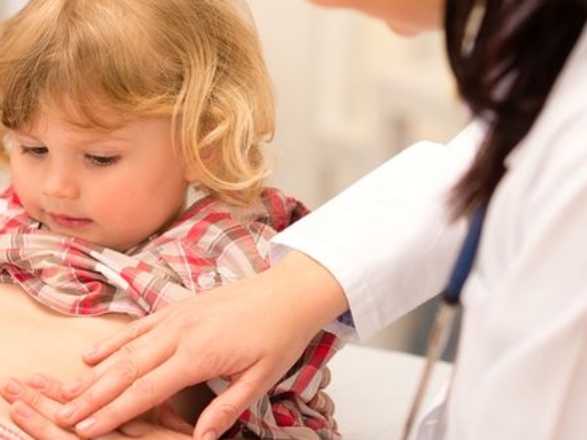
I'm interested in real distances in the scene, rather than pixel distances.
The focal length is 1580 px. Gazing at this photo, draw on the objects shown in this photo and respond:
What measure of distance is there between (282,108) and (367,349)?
1815 millimetres

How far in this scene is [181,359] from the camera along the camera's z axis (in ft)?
4.47

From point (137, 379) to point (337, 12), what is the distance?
1.94 meters

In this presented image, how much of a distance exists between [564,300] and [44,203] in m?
0.68

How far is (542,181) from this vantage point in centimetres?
100

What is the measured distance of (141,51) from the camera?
149cm

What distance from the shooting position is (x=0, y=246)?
5.05 ft

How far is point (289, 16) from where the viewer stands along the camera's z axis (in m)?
3.57

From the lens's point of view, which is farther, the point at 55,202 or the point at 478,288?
the point at 55,202

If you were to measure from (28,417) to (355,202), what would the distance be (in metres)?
0.39

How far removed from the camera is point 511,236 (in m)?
1.03

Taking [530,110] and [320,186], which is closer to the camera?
[530,110]

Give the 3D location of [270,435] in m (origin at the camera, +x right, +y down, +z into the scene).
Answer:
(-0.02, 0.20, 1.48)

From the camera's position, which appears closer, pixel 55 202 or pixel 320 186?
pixel 55 202

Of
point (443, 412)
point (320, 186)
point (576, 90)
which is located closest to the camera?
point (576, 90)

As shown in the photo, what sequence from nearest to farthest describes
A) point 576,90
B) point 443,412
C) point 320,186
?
point 576,90
point 443,412
point 320,186

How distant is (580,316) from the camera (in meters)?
0.98

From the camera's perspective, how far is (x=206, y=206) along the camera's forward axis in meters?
1.57

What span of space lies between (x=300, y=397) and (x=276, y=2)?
7.16 ft

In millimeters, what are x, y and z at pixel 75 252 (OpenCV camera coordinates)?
(-211, 31, 1522)

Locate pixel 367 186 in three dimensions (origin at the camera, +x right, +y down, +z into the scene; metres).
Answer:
(0.07, -0.03, 1.58)

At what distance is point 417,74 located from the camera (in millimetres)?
3116

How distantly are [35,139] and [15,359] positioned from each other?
221 millimetres
